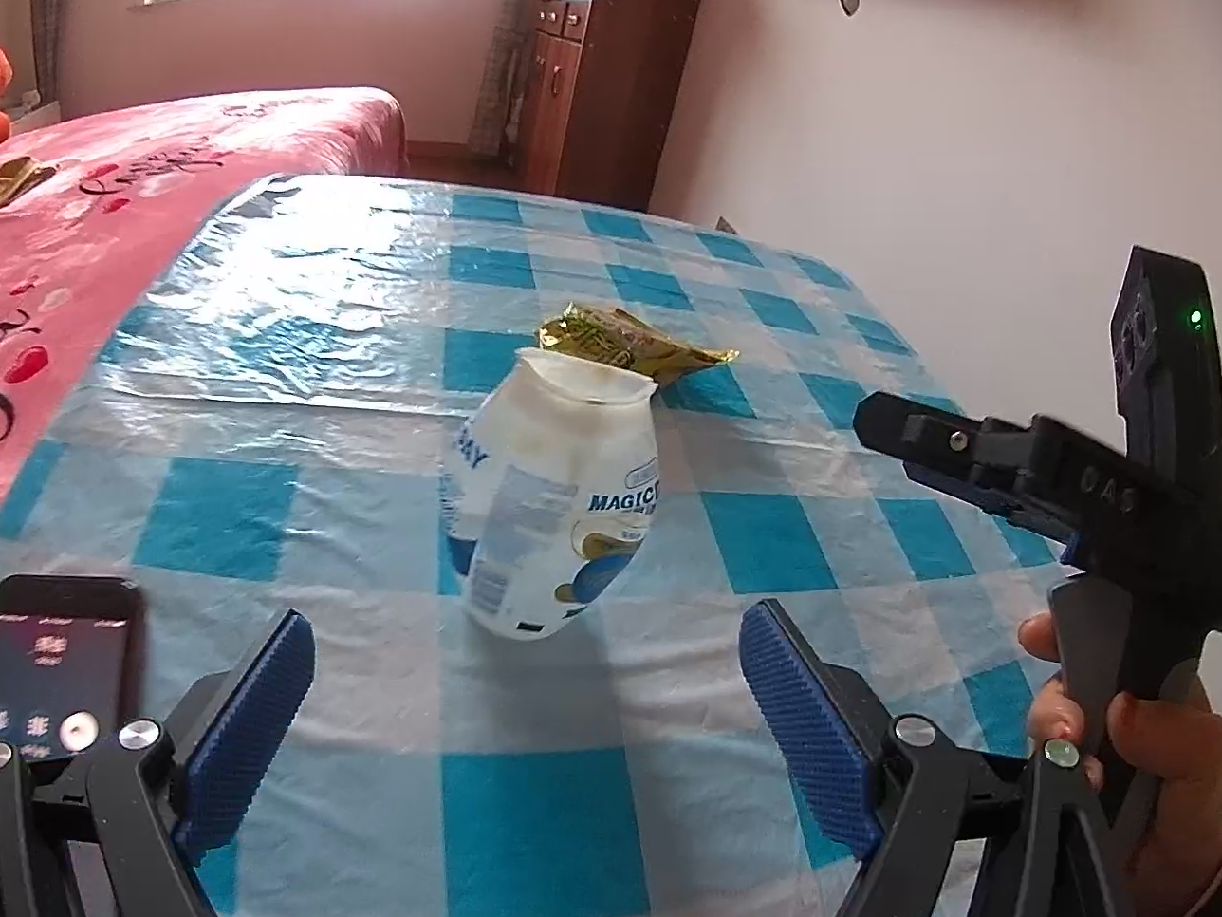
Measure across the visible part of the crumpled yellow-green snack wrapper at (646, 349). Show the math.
Actual size ≈ 8.3 cm
Edge pixels: (551, 319), (703, 368)
Size in the image = √((703 − 551)² + (368 − 319)²) = 160 px
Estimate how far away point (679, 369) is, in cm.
29.3
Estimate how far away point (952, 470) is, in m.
0.132
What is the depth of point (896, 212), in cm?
70.0
